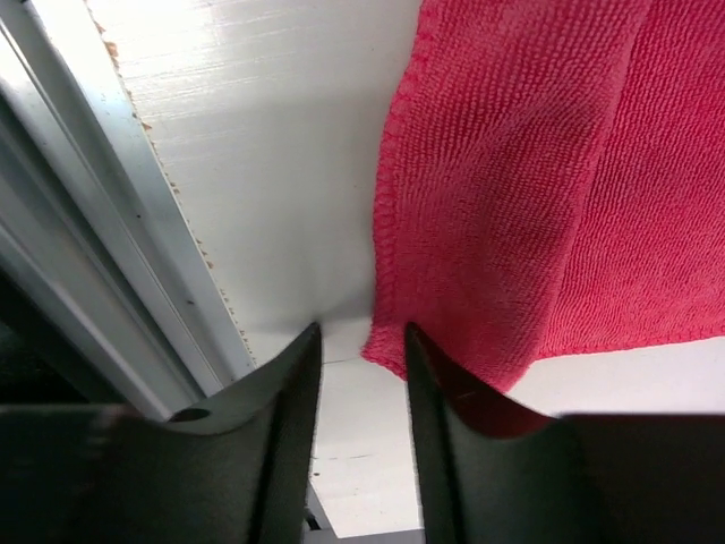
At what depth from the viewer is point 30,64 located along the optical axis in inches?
3.65

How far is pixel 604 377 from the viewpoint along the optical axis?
0.189 meters

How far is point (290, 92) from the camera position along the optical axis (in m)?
0.092

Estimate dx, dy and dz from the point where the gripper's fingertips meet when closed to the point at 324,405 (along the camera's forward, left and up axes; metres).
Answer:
(0.032, 0.015, -0.038)

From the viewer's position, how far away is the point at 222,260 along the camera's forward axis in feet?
0.404

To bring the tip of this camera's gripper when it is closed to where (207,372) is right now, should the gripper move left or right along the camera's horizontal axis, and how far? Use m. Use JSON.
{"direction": "left", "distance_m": 0.064}

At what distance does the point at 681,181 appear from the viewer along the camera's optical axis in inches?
4.47

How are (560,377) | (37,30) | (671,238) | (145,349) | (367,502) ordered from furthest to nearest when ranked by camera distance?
(367,502) → (560,377) → (145,349) → (671,238) → (37,30)

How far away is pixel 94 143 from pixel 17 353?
82 mm

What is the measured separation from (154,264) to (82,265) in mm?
20

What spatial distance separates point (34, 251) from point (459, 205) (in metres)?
0.113

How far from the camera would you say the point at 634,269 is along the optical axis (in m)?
0.136

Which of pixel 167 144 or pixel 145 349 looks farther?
pixel 145 349

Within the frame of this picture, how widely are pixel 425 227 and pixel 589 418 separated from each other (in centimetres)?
8.6

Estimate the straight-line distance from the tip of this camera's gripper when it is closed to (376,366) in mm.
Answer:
25

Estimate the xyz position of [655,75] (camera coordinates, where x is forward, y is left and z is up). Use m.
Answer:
(0.093, -0.063, 0.042)

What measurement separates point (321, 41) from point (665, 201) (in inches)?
3.90

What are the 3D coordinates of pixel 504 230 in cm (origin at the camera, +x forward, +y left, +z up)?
(11.5, -3.7, 1.0)

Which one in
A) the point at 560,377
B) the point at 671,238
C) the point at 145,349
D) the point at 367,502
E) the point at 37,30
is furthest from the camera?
the point at 367,502

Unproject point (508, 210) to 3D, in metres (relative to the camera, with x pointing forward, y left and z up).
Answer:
(0.111, -0.036, 0.015)

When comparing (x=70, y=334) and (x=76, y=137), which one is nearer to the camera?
(x=76, y=137)

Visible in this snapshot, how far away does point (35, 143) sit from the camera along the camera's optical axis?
106 mm

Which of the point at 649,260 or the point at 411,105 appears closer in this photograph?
the point at 411,105

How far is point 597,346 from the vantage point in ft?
0.537

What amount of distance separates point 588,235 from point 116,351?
0.508 ft

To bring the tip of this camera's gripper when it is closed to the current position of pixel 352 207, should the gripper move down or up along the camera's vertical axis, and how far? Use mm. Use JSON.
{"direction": "up", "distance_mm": 33}

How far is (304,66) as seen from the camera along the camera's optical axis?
8.9 cm
